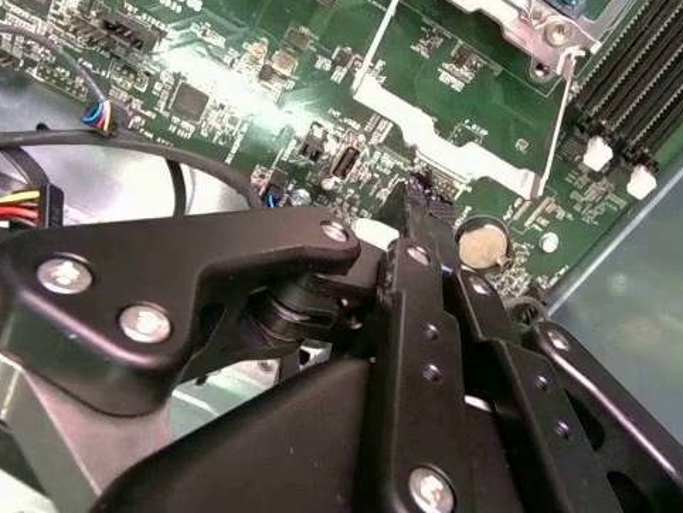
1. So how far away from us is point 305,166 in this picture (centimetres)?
The depth is 21.4 centimetres.
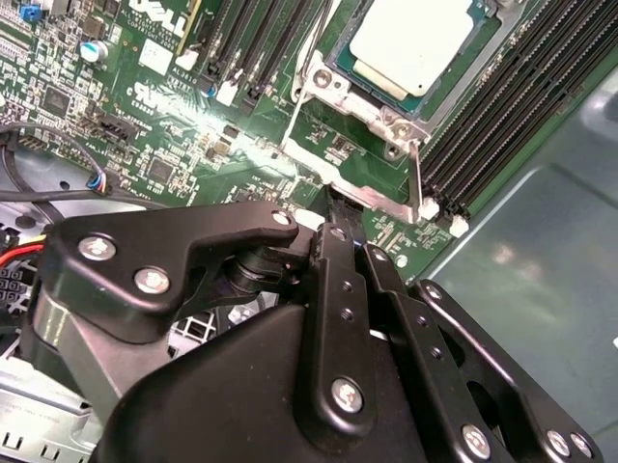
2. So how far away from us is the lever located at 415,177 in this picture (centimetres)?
The depth is 19.6 centimetres.
